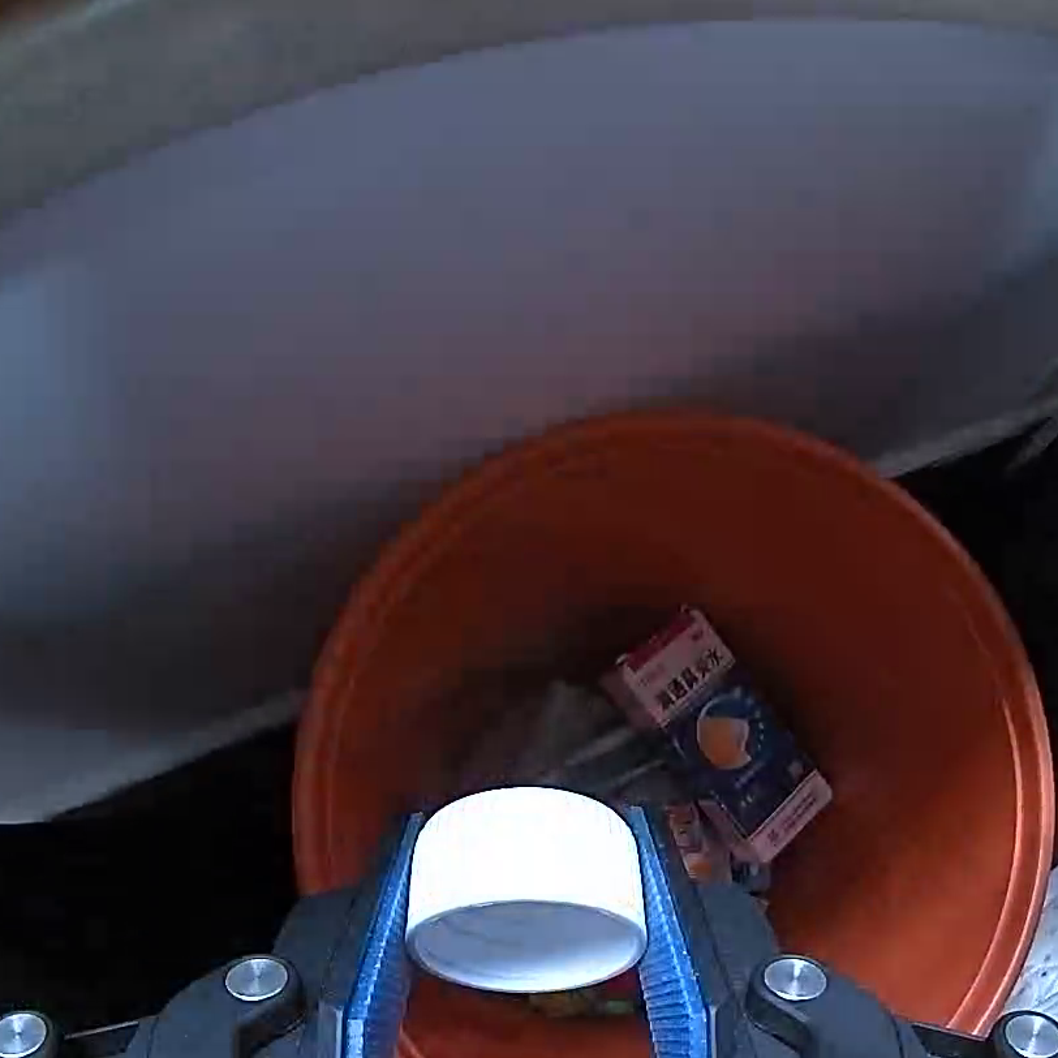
the white bottle cap located at (527, 894) est. width = 1 inch
estimated 3D distance, the orange bin located at (852, 611) to the white bottle cap located at (527, 894) = 9 inches
the white bottle cap located at (527, 894) distance from lens = 4 inches
